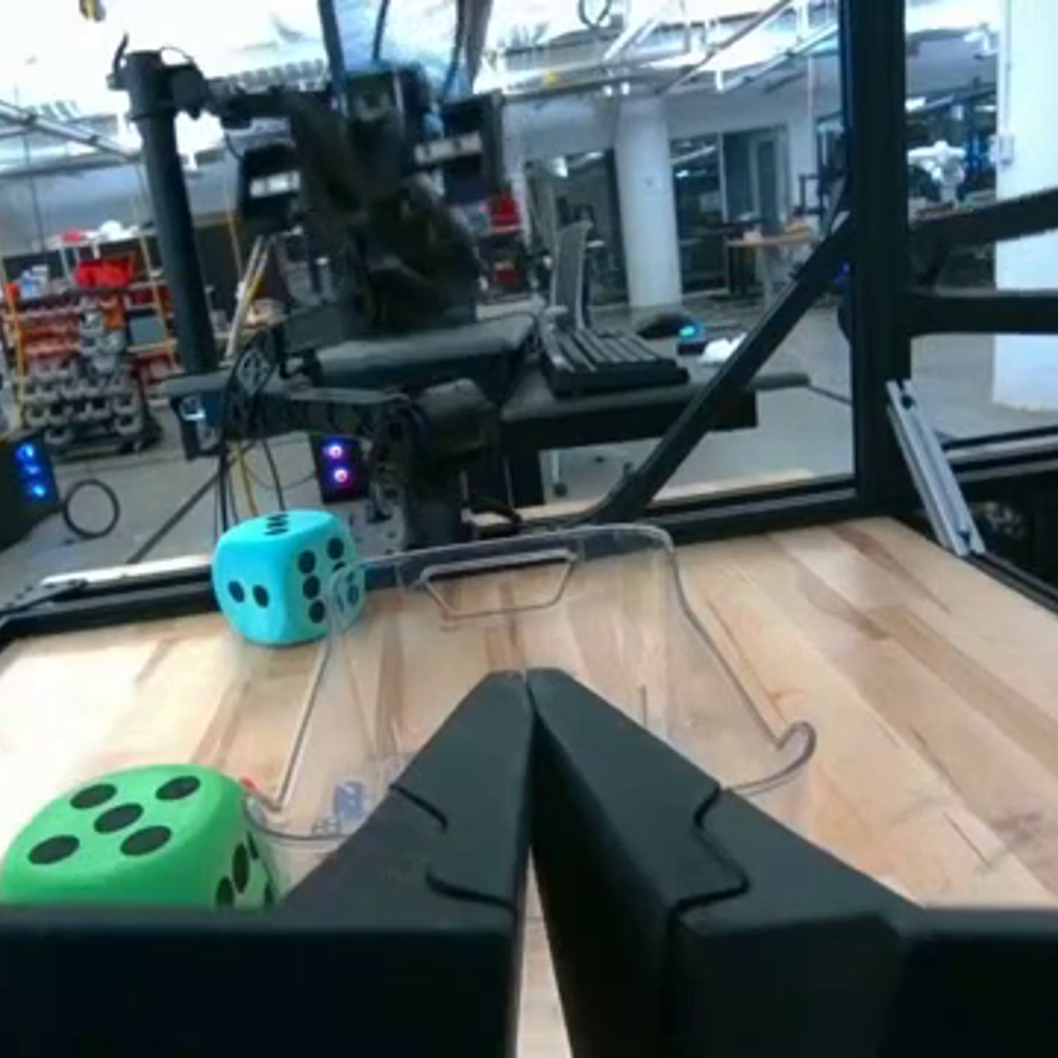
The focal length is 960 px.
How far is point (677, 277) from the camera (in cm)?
489.2
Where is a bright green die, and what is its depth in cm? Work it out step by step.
Pixel: (142, 839)
Edges: (26, 831), (252, 837)
Apparent size = √((252 - 26)² + (837 - 831)²) = 226 px
Real size ≈ 7.8 cm
Depth = focal length × real size / apparent size = 960 × 7.8 / 226 = 33.1 cm
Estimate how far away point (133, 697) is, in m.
0.634
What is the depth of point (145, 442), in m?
5.443
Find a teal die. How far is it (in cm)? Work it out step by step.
Pixel: (277, 559)
Edges: (283, 512), (283, 645)
Apparent size = 645 - 512 = 133 px
Real size ≈ 9.6 cm
Depth = focal length × real size / apparent size = 960 × 9.6 / 133 = 69.3 cm
